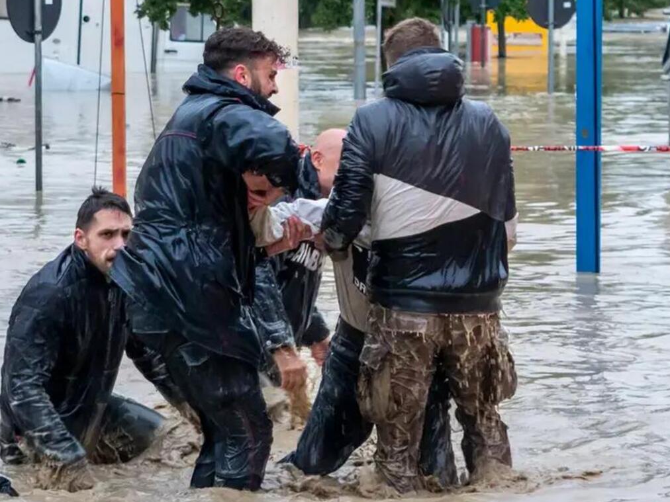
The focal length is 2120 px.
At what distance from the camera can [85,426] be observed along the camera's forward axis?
7.57 metres

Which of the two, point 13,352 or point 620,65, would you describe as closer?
point 13,352

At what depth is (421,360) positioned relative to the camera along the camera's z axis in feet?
23.2

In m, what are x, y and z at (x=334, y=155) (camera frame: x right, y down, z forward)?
(0.00, -0.35, 7.73)

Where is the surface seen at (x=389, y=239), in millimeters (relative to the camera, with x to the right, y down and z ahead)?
(181, -40, 7041)

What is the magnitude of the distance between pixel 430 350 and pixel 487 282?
30 cm

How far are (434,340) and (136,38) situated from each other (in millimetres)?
37795

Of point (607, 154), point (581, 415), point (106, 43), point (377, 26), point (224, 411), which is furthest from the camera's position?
point (106, 43)

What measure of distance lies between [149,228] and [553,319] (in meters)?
5.07

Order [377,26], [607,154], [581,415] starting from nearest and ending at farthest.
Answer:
[581,415] → [607,154] → [377,26]

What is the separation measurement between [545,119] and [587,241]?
50.5ft

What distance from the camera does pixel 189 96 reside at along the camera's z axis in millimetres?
7048

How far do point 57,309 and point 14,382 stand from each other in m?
0.28

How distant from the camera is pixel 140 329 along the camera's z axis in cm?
678

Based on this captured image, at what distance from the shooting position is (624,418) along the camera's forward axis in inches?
346

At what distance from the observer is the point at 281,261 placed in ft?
26.2

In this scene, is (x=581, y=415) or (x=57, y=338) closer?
(x=57, y=338)

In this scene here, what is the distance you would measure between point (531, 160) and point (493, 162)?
1476 centimetres

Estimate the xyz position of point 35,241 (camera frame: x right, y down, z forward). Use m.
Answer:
(-2.10, -0.07, 14.83)

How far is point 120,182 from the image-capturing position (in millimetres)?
13283

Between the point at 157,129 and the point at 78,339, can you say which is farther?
the point at 157,129

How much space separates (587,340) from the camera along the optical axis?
35.6 feet

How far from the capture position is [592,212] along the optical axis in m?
12.8
